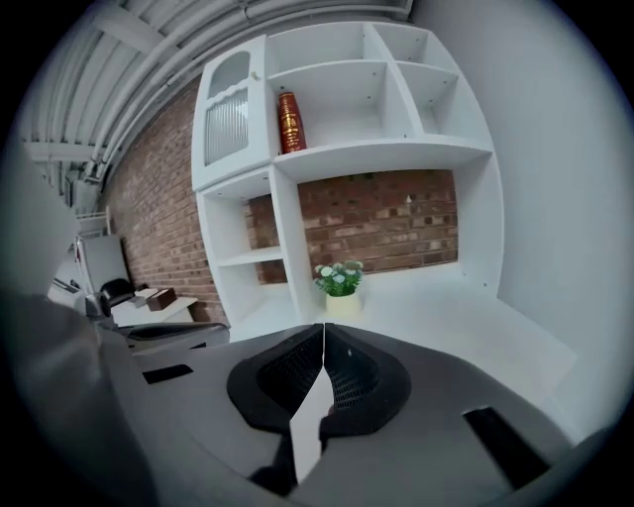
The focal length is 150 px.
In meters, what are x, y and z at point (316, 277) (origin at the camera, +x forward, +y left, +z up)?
(0.713, 0.038, -0.115)

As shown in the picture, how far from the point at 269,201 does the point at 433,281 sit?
84.2cm

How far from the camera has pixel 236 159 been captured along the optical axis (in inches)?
13.27

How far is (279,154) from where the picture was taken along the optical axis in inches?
15.35

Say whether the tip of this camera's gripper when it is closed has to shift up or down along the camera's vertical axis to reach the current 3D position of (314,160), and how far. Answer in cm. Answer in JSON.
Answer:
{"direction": "up", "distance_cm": 31.7}

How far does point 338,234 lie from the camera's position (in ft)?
2.199

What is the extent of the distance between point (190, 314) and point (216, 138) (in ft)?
4.237

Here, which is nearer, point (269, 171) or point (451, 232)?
point (269, 171)

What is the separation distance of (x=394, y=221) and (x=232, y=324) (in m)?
0.790

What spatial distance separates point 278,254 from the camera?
0.402m

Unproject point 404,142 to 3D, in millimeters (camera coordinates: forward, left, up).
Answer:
(301, -205, 286)

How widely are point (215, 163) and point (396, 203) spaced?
2.296ft

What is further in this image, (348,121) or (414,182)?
(414,182)

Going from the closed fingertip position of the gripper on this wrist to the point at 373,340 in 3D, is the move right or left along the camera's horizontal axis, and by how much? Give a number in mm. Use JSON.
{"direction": "right", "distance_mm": 37}

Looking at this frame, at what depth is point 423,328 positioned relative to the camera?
1.153 feet

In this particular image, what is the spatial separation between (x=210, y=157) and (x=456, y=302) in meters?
0.959

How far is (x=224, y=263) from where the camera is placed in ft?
1.416

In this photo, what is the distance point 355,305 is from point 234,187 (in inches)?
21.84

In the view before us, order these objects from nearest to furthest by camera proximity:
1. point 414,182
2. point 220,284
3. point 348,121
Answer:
point 220,284
point 348,121
point 414,182

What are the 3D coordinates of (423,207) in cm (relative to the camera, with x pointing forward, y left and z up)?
(59.8, -45.6, 21.5)

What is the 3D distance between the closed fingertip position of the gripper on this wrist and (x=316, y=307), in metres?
0.488

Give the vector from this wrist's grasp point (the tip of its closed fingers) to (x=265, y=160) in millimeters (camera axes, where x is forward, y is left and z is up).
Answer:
(227, 143, 293)

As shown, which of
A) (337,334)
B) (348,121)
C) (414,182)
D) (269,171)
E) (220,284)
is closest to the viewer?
(337,334)

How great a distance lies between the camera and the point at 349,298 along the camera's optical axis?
47.8cm

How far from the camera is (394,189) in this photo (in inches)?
23.57

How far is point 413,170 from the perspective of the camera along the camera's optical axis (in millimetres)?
568
